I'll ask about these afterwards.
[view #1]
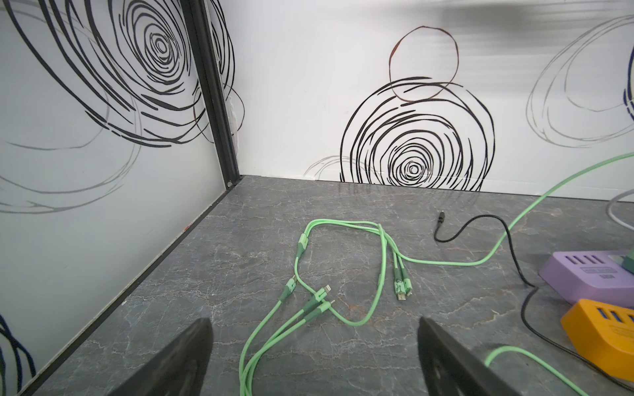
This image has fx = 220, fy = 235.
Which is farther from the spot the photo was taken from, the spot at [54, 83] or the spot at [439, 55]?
spot at [439, 55]
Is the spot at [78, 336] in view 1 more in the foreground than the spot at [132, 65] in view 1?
Yes
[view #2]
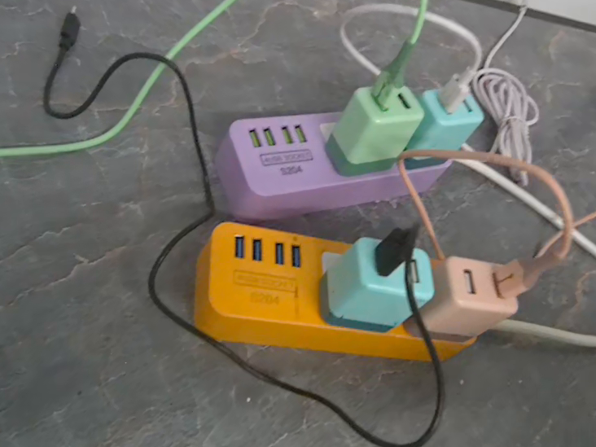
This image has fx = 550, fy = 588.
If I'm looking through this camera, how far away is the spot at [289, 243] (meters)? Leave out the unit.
0.292
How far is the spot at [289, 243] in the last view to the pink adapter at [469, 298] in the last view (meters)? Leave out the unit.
0.095
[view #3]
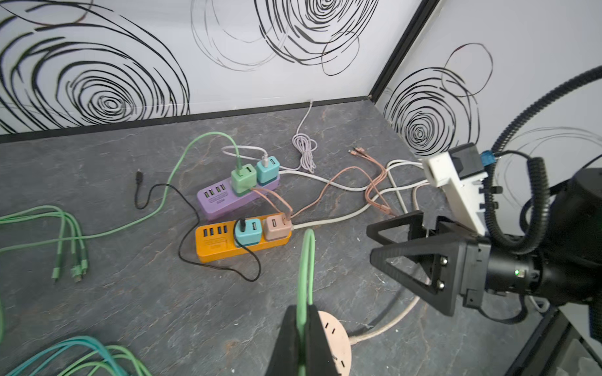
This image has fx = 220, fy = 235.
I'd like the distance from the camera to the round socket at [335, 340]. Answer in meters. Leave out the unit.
0.333
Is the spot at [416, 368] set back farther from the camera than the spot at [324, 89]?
No
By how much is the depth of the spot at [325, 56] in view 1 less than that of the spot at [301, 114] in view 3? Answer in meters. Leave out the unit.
0.189
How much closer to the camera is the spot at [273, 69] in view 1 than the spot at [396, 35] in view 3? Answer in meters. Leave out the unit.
0.181
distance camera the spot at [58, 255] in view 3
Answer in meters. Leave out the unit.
0.313
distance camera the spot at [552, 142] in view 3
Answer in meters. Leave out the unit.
0.466
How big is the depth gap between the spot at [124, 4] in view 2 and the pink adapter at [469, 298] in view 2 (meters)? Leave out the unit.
0.101
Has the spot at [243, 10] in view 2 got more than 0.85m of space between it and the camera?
No
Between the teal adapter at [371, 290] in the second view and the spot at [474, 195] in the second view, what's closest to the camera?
teal adapter at [371, 290] in the second view
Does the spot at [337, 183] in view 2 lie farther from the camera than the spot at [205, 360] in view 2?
Yes
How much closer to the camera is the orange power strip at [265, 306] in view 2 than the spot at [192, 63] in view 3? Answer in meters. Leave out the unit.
0.198
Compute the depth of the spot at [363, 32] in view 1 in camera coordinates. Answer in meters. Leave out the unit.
0.409
